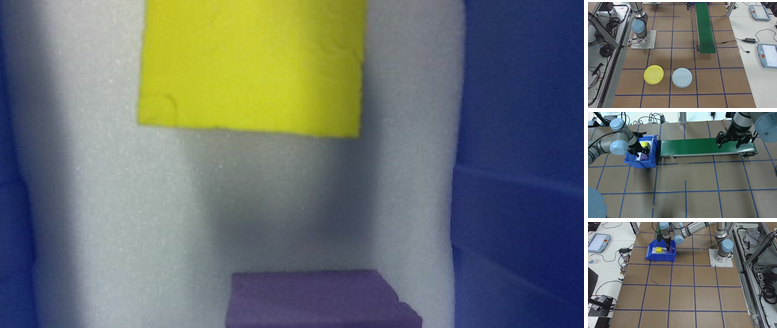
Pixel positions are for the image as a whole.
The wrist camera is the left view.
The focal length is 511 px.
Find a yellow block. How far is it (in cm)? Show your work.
Location: (254, 49)
Edge pixels: (142, 42), (363, 55)
Span in pixels = √((363 - 142)² + (55 - 42)²) = 221 px
Real span ≈ 5.8 cm
Depth = focal length × real span / span in pixels = 511 × 5.8 / 221 = 13.4 cm
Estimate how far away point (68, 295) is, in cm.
20.5
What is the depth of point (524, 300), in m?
0.163
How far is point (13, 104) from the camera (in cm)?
19.1
